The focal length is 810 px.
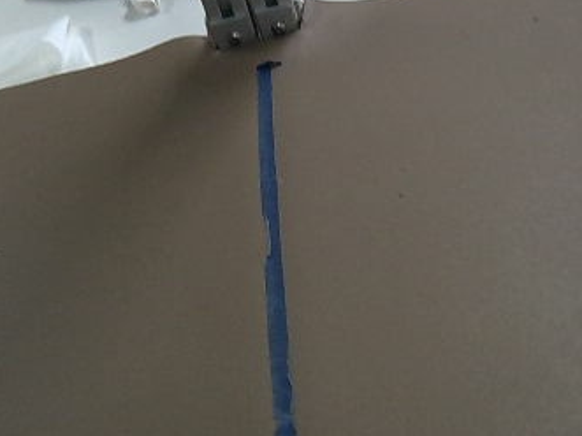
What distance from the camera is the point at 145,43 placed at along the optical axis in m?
0.848

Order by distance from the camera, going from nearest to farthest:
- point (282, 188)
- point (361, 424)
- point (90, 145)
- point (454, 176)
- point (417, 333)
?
point (361, 424), point (417, 333), point (454, 176), point (282, 188), point (90, 145)

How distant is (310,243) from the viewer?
1.444 ft

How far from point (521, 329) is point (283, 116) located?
0.224m

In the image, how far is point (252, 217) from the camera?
1.529ft

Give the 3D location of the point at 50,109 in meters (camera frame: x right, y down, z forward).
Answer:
(-0.175, -0.079, 0.601)

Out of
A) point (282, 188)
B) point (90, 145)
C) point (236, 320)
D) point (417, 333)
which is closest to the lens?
point (417, 333)

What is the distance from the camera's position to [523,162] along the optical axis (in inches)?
17.37

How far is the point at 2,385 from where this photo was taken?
42.5cm

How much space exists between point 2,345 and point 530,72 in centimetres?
34.3

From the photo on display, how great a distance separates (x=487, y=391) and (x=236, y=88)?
292 millimetres

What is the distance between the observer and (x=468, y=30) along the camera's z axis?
1.770ft

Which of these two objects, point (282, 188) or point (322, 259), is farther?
point (282, 188)

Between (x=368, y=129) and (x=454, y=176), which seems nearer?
(x=454, y=176)

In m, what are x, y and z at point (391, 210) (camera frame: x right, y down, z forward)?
(0.055, -0.004, 0.442)

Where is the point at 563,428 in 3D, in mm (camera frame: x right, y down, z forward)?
(111, 86, 329)

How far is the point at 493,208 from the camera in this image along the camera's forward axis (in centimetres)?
42.3

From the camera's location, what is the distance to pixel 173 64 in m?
0.603

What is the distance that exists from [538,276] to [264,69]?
0.263 meters

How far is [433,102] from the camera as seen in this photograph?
49.6cm

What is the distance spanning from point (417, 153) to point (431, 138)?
0.015 metres

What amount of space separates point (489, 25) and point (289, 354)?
278 millimetres

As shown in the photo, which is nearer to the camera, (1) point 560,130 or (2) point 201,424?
(2) point 201,424
